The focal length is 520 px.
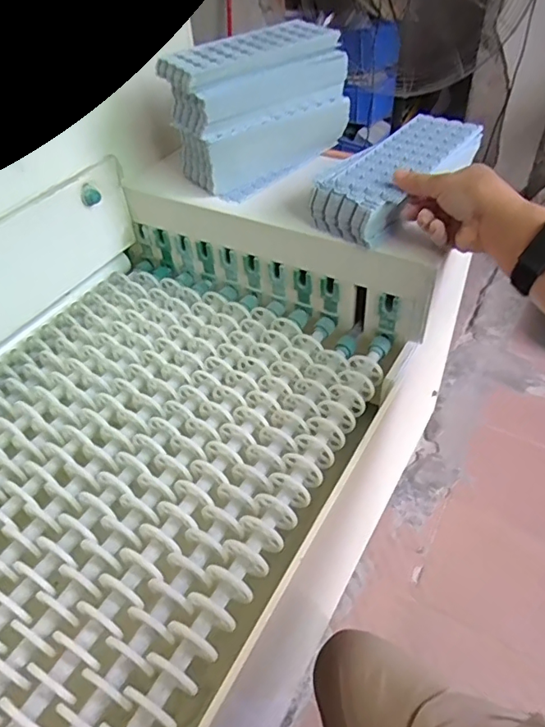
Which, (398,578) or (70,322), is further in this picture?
(398,578)

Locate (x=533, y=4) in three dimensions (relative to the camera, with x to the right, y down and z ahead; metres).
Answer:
(1.062, -1.463, 2.135)

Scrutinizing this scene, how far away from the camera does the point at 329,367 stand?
571mm

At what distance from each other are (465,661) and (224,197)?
3.791ft

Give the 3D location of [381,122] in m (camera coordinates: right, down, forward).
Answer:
(0.517, -1.146, 2.494)

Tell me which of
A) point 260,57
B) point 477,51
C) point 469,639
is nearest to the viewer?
point 260,57

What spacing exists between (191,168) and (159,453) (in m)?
0.36

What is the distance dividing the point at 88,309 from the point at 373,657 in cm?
55.7

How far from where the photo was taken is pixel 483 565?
141.4cm

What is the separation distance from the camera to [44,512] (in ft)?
1.48

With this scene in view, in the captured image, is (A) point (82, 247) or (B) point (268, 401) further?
(A) point (82, 247)

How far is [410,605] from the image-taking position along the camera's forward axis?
1.26 meters

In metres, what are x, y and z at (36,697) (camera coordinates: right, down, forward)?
(-0.160, 0.227, 0.356)

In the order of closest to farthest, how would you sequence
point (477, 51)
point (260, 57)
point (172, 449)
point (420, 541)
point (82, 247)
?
point (172, 449)
point (260, 57)
point (82, 247)
point (420, 541)
point (477, 51)

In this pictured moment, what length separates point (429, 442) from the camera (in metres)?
1.60

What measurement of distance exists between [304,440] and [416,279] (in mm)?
197

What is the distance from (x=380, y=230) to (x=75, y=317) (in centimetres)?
38.8

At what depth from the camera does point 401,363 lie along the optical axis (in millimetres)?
547

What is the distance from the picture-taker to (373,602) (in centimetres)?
125.9

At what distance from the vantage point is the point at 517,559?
140.0 cm

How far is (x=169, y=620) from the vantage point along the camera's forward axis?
0.39 meters

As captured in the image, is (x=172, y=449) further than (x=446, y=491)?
No

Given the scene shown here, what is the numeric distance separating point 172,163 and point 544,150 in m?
2.29
